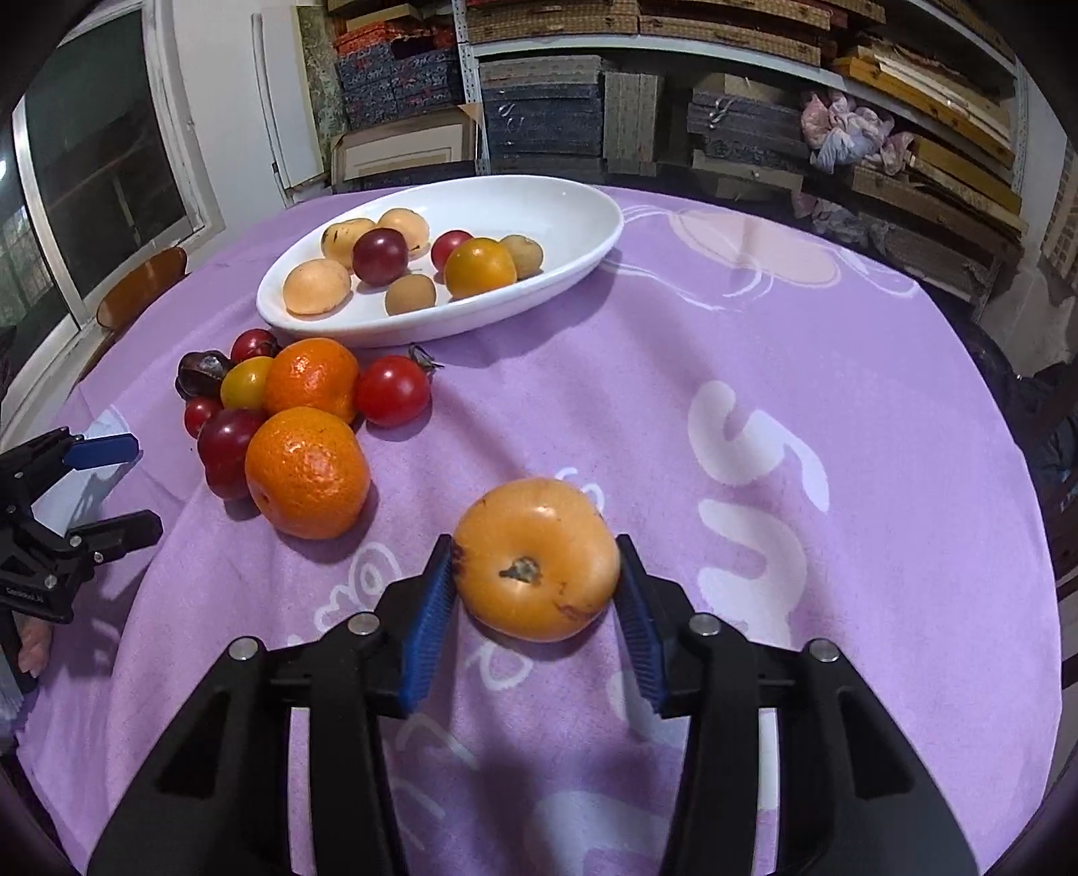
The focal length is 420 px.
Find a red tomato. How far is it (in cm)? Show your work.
Position in the image: (395, 387)
Edge pixels: (364, 416), (420, 367)
Size in the image = sqrt((420 - 364)**2 + (416 - 367)**2) = 74 px
True size ~ 3.1 cm
Depth = focal length * true size / size in the image = 420 * 3.1 / 74 = 17.6 cm
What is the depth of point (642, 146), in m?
1.030
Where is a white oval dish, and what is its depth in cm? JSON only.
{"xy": [578, 223], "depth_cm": 27.4}
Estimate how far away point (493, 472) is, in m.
0.157
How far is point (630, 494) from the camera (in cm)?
14.5
